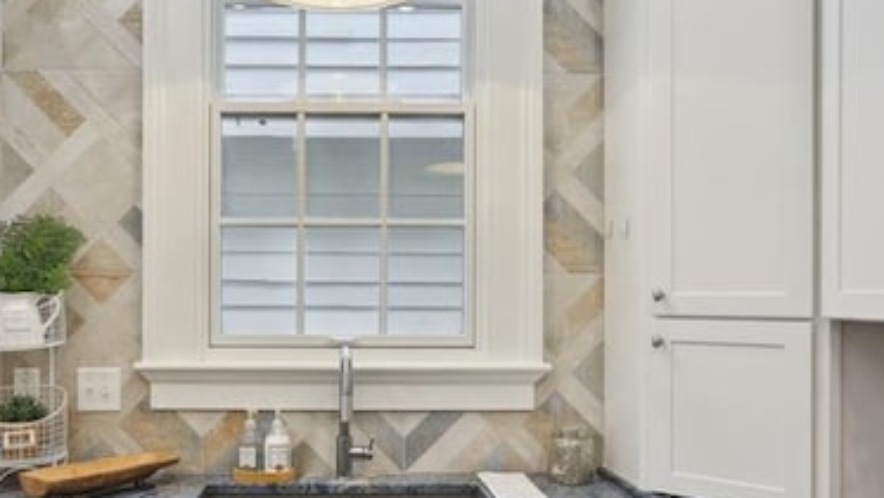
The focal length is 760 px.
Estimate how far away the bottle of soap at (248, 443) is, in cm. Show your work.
Edge pixels: (250, 409), (247, 470)
Real size: about 16.9 cm
Apparent size = sqrt((250 - 247)^2 + (470 - 409)^2) = 61 px
Distance from the camera = focal length * real size / apparent size = 760 * 16.9 / 61 = 210.6 cm
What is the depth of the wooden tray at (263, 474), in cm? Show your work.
Edge pixels: (232, 475), (295, 476)
Real size: about 17.2 cm
Apparent size = sqrt((295 - 232)^2 + (476 - 475)^2) = 63 px
Distance from the camera = focal length * real size / apparent size = 760 * 17.2 / 63 = 207.5 cm
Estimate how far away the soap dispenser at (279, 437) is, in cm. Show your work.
Edge pixels: (278, 411), (276, 472)
Real size: about 16.6 cm
Apparent size = sqrt((278 - 276)^2 + (472 - 411)^2) = 61 px
Distance from the camera = focal length * real size / apparent size = 760 * 16.6 / 61 = 206.8 cm
